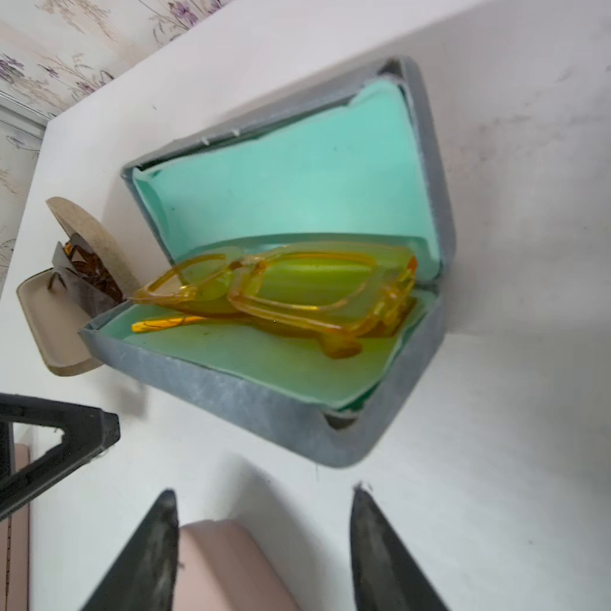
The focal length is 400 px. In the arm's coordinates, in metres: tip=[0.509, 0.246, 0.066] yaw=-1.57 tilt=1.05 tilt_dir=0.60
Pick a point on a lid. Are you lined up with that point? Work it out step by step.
Lid: pixel (324, 165)
Going straight down, the gripper lands at: (376, 490)
Offset right in the image: about 0.009 m (as if seen from straight overhead; perspective puts the point's pixel left of the landing spot)
Offset up in the image: about 0.098 m
Image right, in the arm's axes = (cos(yaw), sin(yaw)) = (cos(-1.57), sin(-1.57)) = (0.001, -1.000)
Image up, in the arm's axes = (-sin(yaw), cos(yaw)) = (1.000, 0.001)
Move = offset right * image right + offset up * image up = 0.009 * (0.001, -1.000) + 0.098 * (1.000, 0.001) = (0.098, -0.009) m
Goal = tip + move = (0.509, 0.246) + (0.098, -0.009) = (0.607, 0.237) m
Distance to move = sqrt(0.098^2 + (-0.009)^2) = 0.098 m
Lined up (within 0.02 m)? 0.098 >= 0.02, so no
